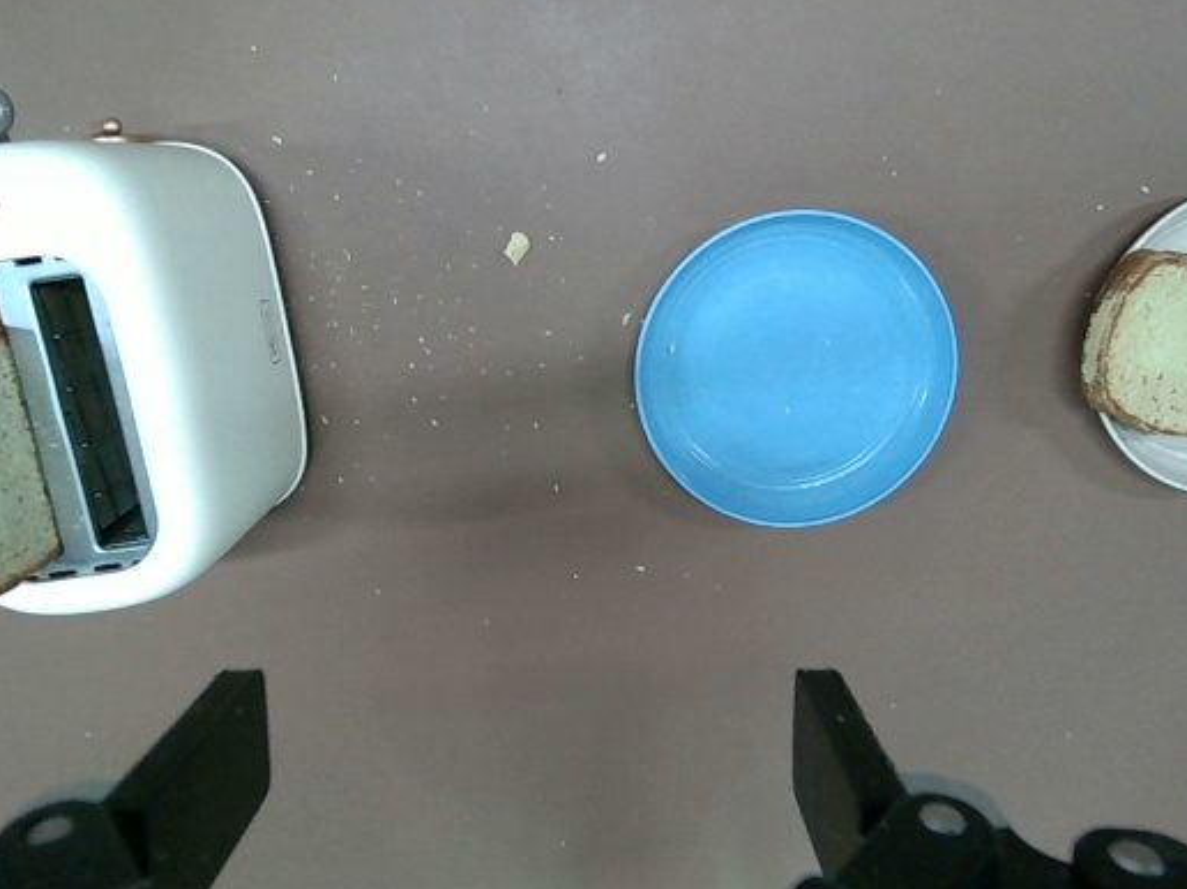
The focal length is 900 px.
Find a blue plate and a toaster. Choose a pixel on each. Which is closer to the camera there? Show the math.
Blue plate: pixel (796, 362), depth: about 56.4 cm
Toaster: pixel (118, 254), depth: about 39.4 cm
Compare the depths: 39.4 < 56.4
Closer: toaster
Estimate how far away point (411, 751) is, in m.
0.616
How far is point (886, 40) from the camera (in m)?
0.532
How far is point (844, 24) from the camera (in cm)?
53.0
